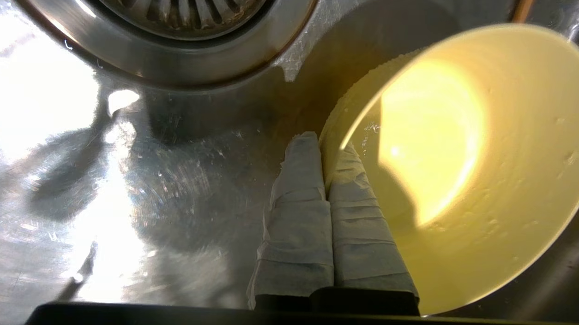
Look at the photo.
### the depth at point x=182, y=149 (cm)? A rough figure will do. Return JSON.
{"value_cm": 15}

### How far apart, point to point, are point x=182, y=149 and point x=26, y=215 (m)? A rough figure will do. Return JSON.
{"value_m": 0.07}

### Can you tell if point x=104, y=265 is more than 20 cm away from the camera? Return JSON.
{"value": false}

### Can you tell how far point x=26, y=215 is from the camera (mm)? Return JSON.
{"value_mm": 126}

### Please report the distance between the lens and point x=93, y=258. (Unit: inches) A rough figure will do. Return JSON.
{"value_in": 6}

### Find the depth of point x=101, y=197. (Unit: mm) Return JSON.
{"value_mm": 139}

